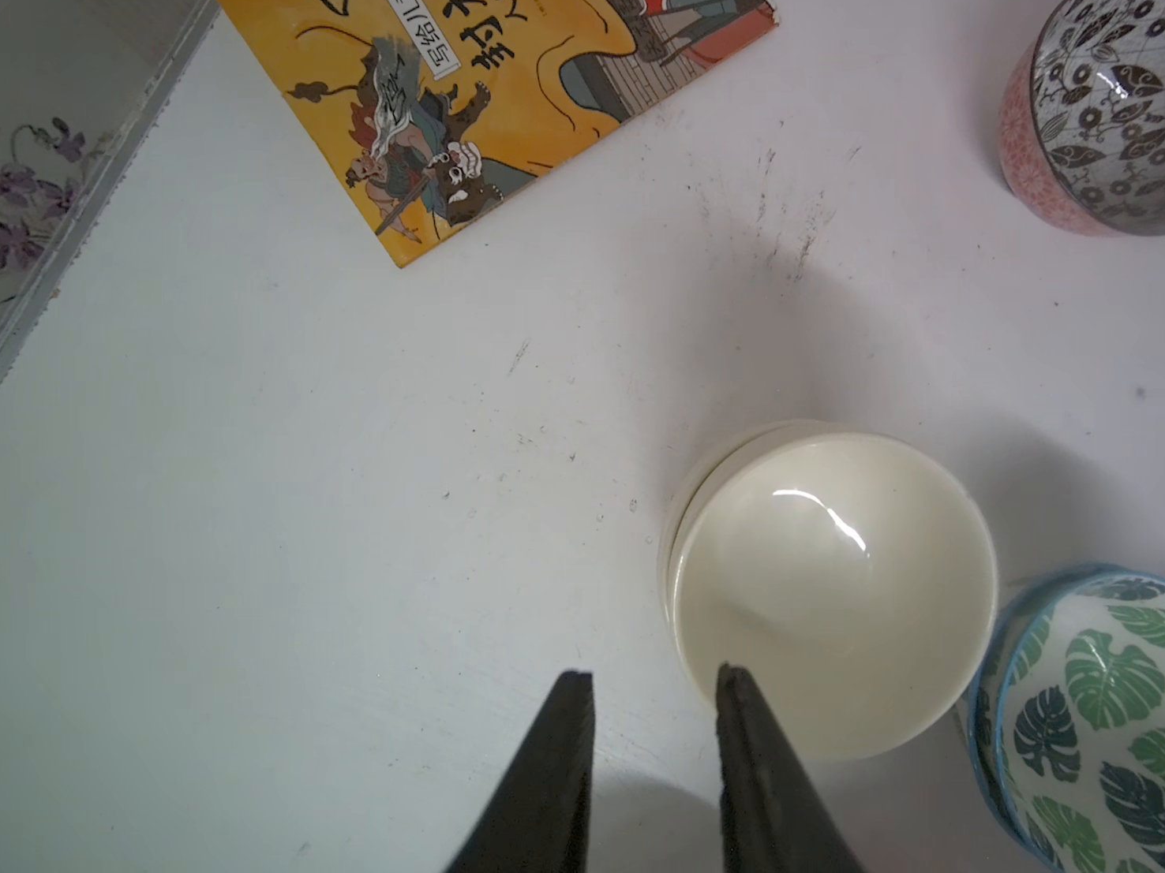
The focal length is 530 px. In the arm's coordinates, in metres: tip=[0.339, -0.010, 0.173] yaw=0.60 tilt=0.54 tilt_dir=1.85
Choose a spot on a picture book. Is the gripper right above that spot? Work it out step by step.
Picture book: at (483, 75)
Spot straight below the gripper: (595, 519)
Gap right in the image ≈ -0.053 m
Gap up in the image ≈ 0.197 m
Image right, in the arm's axes = (cos(yaw), sin(yaw)) = (cos(0.60), sin(0.60)) = (0.825, 0.565)
Image up, in the arm's axes = (-sin(yaw), cos(yaw)) = (-0.565, 0.825)
Move = gap right * image right + gap up * image up = -0.053 * (0.825, 0.565) + 0.197 * (-0.565, 0.825) = (-0.155, 0.133) m
Target = tip + move = (0.339, -0.010) + (-0.155, 0.133) = (0.184, 0.123) m
Length of the move = sqrt((-0.155)^2 + 0.133^2) = 0.204 m
Lined up (within 0.02 m)? 0.204 >= 0.02, so no
